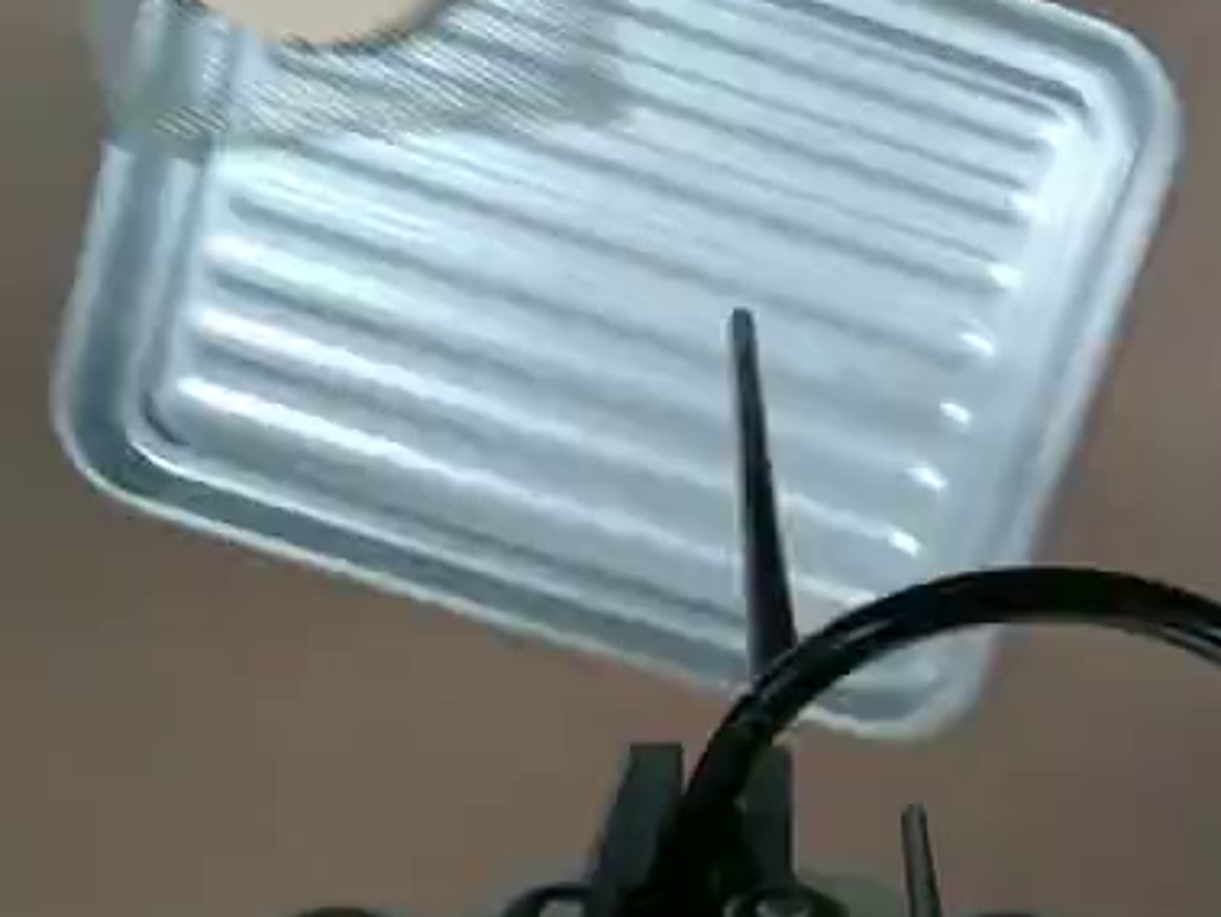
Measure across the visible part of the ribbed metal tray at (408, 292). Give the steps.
Actual span ~ 26.3 cm
Opposite edges: (128, 104), (1082, 406)
Span in the image = sqrt((1082 - 128)**2 + (406 - 104)**2) = 1001 px
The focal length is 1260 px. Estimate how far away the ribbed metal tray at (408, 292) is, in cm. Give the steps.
Distance from the camera = focal length * actual span / span in the image = 1260 * 26.3 / 1001 = 33.1 cm
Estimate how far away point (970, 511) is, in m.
0.346
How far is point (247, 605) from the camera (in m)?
0.355
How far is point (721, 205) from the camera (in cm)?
33.4
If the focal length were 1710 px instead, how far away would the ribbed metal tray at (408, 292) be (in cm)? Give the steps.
Distance from the camera = focal length * actual span / span in the image = 1710 * 26.3 / 1001 = 44.9 cm
